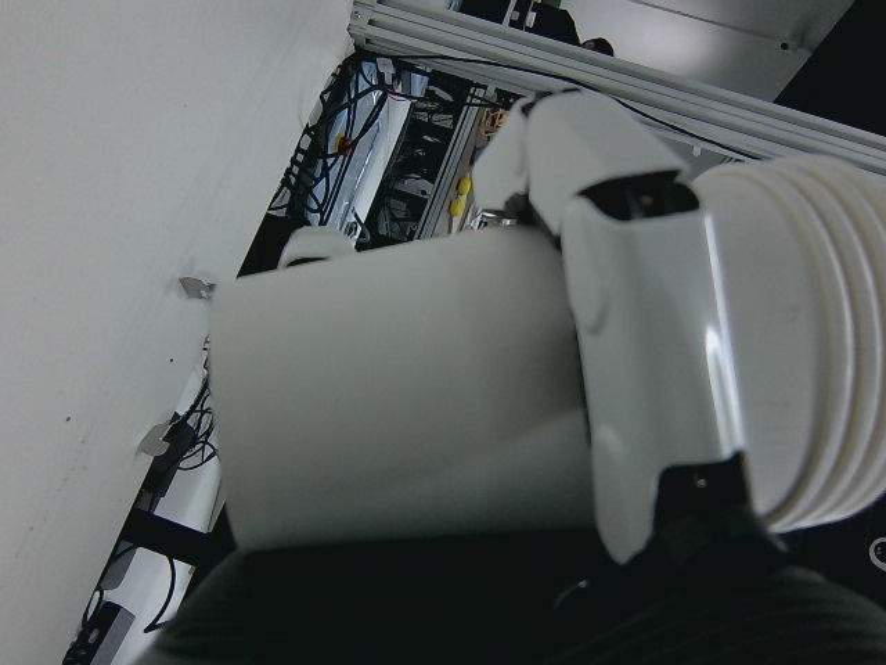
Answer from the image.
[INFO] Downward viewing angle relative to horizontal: 4 degrees
